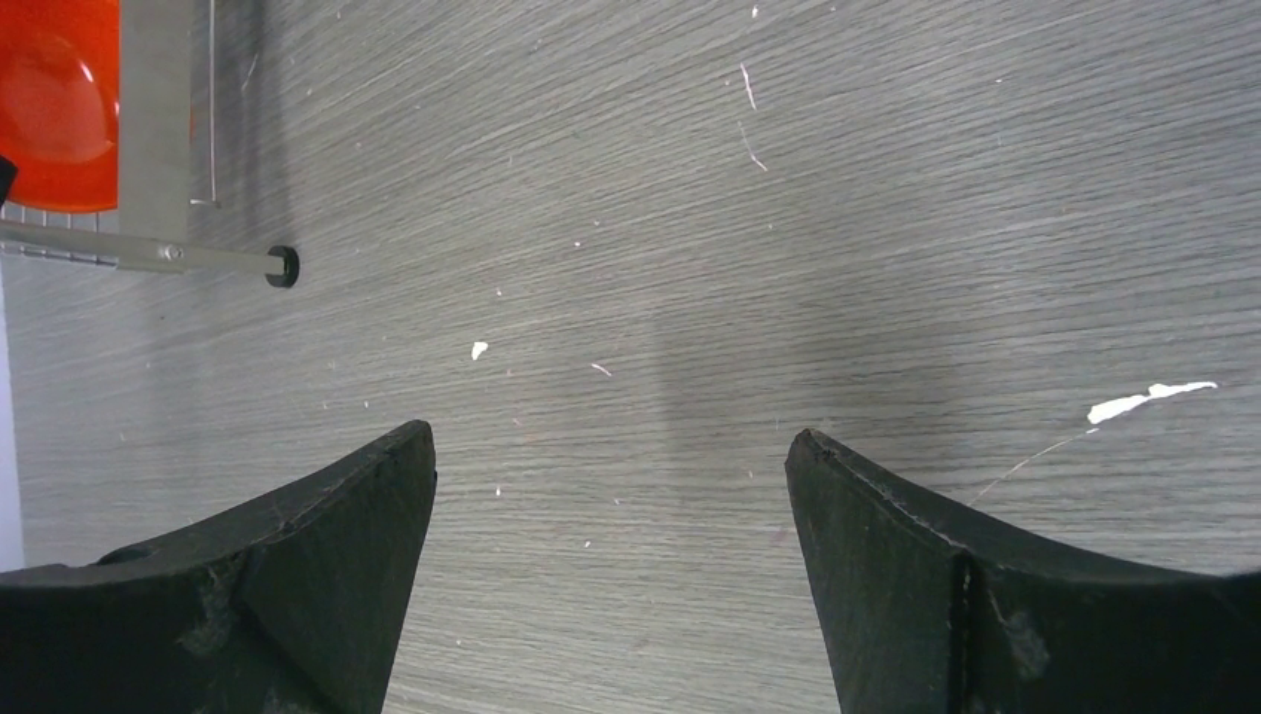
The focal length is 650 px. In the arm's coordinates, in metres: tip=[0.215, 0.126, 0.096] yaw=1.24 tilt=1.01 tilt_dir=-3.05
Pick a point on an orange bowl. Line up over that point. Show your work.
Orange bowl: pixel (58, 33)
Where the gripper would land: (746, 420)
Gap right in the picture ≈ -0.300 m
Gap up in the picture ≈ 0.174 m
Picture right, in the arm's axes = (cos(yaw), sin(yaw)) = (cos(1.24), sin(1.24)) = (0.325, 0.946)
Picture up, in the arm's axes = (-sin(yaw), cos(yaw)) = (-0.946, 0.325)
Move = gap right * picture right + gap up * picture up = -0.300 * (0.325, 0.946) + 0.174 * (-0.946, 0.325) = (-0.262, -0.227) m
New position = tip + move = (0.215, 0.126) + (-0.262, -0.227) = (-0.047, -0.101) m
Distance to move = sqrt((-0.262)^2 + (-0.227)^2) = 0.347 m
Lined up before moving (within 0.02 m)? 0.347 >= 0.02, so no
